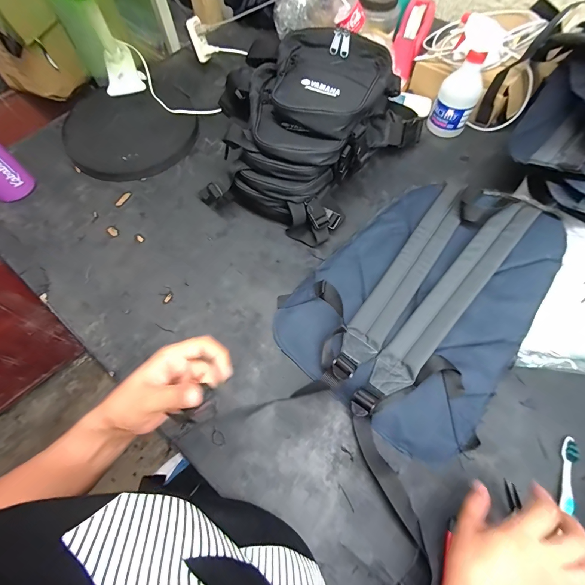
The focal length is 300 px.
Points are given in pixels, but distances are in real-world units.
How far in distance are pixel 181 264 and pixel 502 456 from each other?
0.553 m

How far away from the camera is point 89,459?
27.9 centimetres

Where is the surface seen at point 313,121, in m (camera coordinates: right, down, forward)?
(0.031, -0.250, 0.436)

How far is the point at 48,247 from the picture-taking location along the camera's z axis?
543mm

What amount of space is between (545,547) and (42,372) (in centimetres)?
149.3

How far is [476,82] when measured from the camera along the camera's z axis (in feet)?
1.861

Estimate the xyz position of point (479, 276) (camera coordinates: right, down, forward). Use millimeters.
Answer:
(279, -24, 446)

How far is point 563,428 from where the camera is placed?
403 mm

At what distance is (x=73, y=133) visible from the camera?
0.618 metres

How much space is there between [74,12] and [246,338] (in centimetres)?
106.3

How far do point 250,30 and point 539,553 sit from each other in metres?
1.198

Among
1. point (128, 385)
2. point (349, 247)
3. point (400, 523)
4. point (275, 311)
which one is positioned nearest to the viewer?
point (128, 385)

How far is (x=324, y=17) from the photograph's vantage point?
26.60 inches

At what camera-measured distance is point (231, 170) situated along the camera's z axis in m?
0.508

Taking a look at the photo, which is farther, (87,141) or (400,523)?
(87,141)

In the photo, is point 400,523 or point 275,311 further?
point 275,311

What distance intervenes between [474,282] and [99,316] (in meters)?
0.587

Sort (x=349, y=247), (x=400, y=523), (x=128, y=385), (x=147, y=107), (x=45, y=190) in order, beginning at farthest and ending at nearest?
1. (x=147, y=107)
2. (x=45, y=190)
3. (x=349, y=247)
4. (x=400, y=523)
5. (x=128, y=385)

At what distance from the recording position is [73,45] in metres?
0.905

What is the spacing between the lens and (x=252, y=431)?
0.403 metres

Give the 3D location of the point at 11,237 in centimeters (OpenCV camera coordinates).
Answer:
(-52.6, -10.3, 56.0)

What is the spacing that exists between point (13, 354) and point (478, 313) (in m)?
1.349

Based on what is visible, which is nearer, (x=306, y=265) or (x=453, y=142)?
(x=306, y=265)
